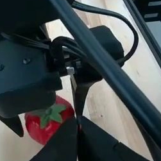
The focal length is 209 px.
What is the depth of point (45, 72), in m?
0.14
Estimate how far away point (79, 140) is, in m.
0.09
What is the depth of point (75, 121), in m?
0.10
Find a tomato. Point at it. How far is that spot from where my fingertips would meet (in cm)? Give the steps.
Where the fingertips would meet: pixel (76, 123), depth ≈ 11.0 cm
Tomato: pixel (47, 120), depth ≈ 23.9 cm
Ahead = object depth − fingertip depth = 23.9 − 11.0 = 12.9 cm
Right of the fingertips ≈ -2.1 cm
Down from the fingertips ≈ 2.0 cm
Total distance = √(ahead² + right² + down²) = √(12.9² + (-2.1)² + 2.0²) = 13.2 cm
